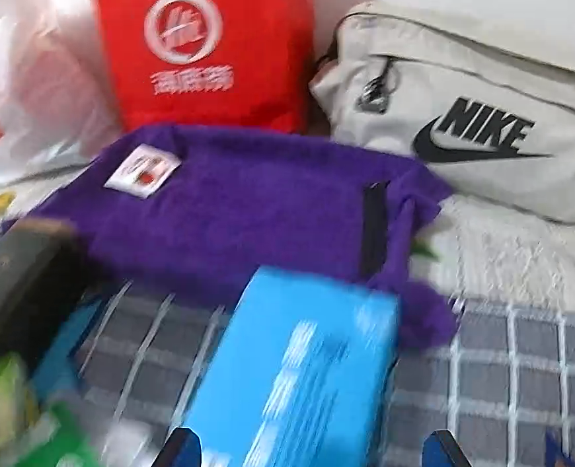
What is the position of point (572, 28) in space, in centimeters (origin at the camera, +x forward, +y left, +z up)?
(40.5, -36.6, 31.0)

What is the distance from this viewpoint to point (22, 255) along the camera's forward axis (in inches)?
10.58

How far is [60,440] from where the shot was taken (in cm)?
17.2

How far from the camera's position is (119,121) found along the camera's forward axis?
52.0 centimetres

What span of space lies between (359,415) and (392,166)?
27.6 cm

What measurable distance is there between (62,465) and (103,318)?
0.461 feet

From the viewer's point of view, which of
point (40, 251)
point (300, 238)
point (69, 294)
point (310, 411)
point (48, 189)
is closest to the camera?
point (310, 411)

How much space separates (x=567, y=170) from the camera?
13.59 inches

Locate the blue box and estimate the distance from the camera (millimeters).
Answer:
[297,424], 164 millimeters

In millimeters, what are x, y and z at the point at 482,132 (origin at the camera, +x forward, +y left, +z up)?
(358, -184, 108)

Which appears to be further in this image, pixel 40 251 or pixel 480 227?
pixel 480 227

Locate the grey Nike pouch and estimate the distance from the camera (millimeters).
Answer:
(488, 127), 355 millimeters

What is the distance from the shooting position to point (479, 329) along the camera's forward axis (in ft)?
0.851

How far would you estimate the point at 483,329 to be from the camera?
0.849 feet

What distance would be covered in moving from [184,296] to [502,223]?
0.995 ft

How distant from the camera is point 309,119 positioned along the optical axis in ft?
1.616

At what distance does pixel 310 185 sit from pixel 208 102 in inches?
6.32

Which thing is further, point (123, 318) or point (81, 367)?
point (123, 318)

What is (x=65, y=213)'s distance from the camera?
365 mm
